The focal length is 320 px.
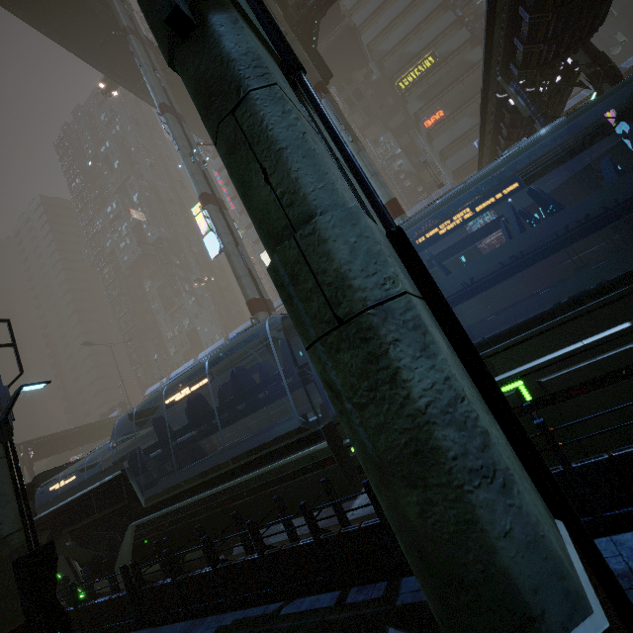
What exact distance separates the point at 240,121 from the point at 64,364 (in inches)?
3946

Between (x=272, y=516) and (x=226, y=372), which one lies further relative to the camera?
(x=226, y=372)

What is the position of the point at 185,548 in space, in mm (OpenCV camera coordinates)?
(-3393, 6006, 8195)

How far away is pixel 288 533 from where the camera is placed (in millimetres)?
6082

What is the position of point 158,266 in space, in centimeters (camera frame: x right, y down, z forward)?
(-3218, -1019, 6456)

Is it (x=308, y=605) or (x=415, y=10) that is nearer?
(x=308, y=605)

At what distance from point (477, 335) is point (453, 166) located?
37.9m

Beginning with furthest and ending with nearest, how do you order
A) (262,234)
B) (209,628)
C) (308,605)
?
(209,628) > (308,605) > (262,234)

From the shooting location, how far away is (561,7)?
1034 cm

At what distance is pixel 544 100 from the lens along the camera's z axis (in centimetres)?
1376

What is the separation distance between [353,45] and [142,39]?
2388cm

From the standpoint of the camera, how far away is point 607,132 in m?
23.2

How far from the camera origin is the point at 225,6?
2424 mm

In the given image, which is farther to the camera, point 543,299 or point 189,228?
point 189,228

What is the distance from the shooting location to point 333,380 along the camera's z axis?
1.93 metres

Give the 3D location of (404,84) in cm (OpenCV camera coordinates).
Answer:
(1068, -2830, 3862)

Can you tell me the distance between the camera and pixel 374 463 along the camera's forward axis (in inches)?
71.9

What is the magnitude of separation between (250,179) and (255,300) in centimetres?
1935

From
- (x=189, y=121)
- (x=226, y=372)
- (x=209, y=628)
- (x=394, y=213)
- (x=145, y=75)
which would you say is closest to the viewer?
(x=209, y=628)

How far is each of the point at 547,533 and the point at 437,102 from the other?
46543mm

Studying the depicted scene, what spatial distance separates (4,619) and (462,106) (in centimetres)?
4840

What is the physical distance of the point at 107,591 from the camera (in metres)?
10.2

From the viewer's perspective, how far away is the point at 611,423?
4.57 metres
